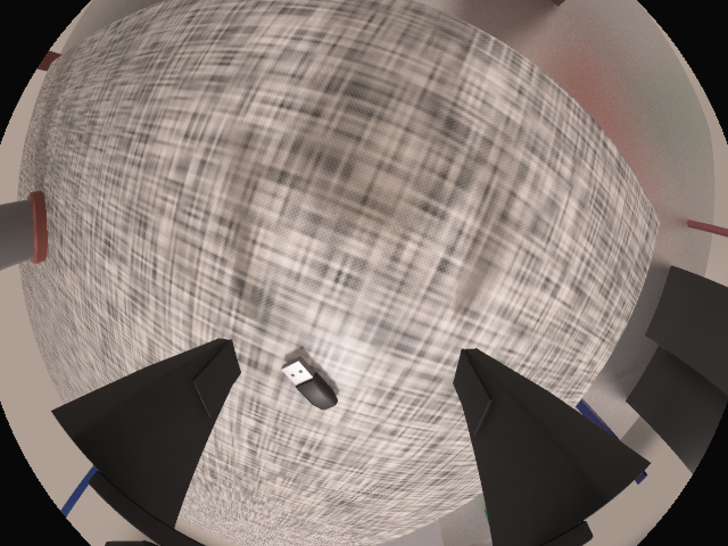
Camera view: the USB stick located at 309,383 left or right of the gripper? Left.
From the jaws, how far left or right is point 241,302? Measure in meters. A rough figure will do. Left 0.05 meters.
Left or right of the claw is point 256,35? Left.
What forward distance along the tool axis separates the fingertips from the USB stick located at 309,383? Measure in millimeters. 14 millimeters.
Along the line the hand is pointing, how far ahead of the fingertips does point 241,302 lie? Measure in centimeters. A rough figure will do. 2 centimeters.
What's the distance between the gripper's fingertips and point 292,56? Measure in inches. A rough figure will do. 5 inches.
